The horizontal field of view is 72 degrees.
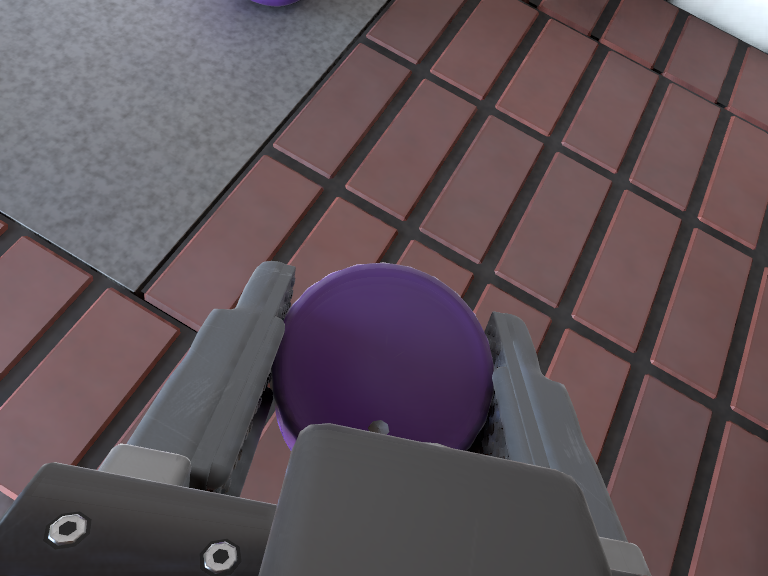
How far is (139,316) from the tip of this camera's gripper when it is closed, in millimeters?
210

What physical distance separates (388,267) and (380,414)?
0.039 m

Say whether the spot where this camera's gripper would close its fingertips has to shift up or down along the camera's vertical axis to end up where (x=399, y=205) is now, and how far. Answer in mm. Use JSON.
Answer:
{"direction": "up", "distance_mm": 70}

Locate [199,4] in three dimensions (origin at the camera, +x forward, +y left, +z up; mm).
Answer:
(410, 145, 222)

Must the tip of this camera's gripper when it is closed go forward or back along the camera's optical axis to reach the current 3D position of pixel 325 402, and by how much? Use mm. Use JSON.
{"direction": "back", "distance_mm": 34}

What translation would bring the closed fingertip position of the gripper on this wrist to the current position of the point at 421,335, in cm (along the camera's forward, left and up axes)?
(-2.4, -0.9, 0.0)

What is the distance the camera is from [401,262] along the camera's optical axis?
350 mm

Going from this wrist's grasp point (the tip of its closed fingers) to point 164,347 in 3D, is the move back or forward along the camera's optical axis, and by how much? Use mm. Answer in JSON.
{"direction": "forward", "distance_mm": 148}

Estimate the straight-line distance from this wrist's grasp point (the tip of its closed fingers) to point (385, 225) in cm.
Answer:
20.9

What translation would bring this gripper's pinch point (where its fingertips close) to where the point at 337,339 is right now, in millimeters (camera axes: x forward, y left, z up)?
(-27, 12, -1)

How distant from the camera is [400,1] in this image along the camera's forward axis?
1.459 feet

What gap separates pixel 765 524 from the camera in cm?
32.0

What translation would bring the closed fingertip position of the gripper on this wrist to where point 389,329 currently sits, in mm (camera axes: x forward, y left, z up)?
(-24, -1, 1)

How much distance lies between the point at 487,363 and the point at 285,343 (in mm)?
51

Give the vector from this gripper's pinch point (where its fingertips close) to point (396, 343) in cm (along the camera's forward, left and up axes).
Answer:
(-2.5, -0.3, -0.2)

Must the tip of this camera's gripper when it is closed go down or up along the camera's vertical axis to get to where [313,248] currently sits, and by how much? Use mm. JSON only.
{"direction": "up", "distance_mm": 38}

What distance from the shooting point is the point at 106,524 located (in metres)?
0.062

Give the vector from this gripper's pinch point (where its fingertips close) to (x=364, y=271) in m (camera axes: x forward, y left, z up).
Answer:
(-0.019, 0.005, 0.016)

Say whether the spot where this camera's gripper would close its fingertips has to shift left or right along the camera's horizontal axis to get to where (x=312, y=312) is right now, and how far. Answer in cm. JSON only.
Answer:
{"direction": "left", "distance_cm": 1.8}

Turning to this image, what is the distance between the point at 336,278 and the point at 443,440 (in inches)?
1.91
